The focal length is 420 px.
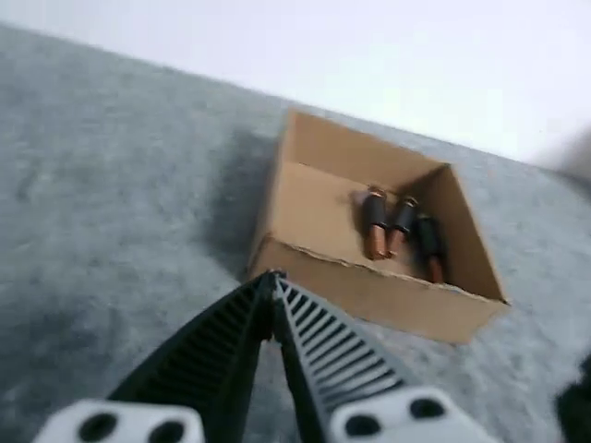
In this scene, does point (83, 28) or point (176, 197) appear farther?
point (83, 28)

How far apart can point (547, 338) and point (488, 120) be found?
277 millimetres

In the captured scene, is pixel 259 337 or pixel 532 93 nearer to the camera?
pixel 259 337

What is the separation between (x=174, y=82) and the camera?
378mm

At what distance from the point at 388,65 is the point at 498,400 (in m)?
0.336

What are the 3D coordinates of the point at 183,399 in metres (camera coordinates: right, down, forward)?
(-0.022, 0.035, 0.082)

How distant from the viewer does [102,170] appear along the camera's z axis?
0.894 feet

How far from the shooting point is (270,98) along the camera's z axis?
42.1cm

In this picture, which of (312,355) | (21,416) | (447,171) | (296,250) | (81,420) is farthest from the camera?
(447,171)

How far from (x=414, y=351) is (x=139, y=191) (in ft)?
0.652

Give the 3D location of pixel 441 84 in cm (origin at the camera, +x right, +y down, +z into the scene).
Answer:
(16.1, -15.0, 45.6)

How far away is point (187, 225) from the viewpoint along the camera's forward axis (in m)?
0.263

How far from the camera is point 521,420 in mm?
241

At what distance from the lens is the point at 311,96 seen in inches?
18.06

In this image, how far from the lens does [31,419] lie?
16.3cm

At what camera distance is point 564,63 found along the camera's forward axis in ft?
1.437

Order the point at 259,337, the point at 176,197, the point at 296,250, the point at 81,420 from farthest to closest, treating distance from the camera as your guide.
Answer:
the point at 176,197, the point at 296,250, the point at 259,337, the point at 81,420

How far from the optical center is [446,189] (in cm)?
34.9

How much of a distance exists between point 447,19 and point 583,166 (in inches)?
10.80

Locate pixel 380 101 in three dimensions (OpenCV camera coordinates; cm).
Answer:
(9.7, -13.6, 46.8)

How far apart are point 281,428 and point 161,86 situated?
0.297m

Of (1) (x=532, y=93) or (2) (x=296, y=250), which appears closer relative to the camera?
(2) (x=296, y=250)

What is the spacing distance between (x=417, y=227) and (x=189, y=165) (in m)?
0.182
